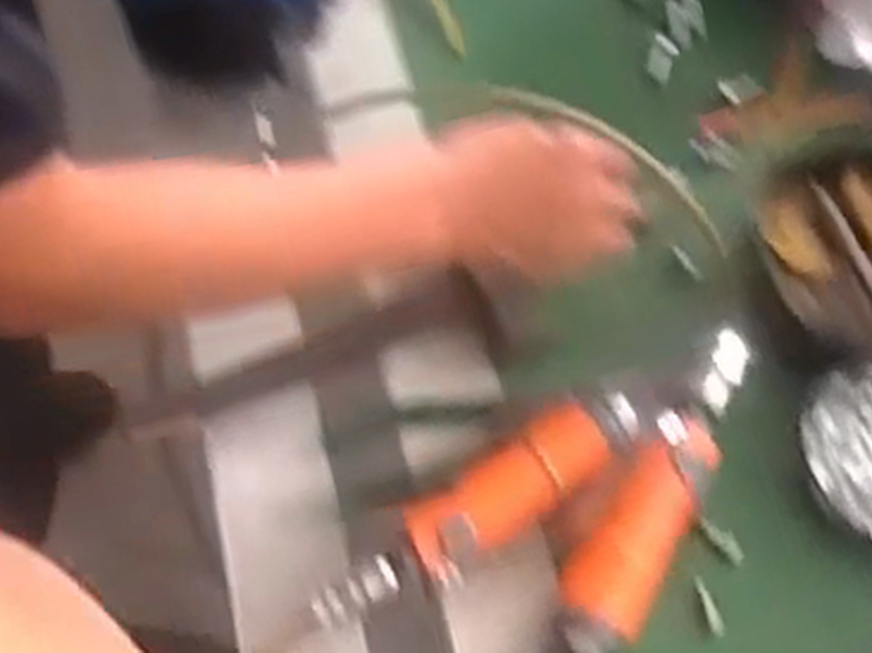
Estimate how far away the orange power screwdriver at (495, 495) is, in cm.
74.4
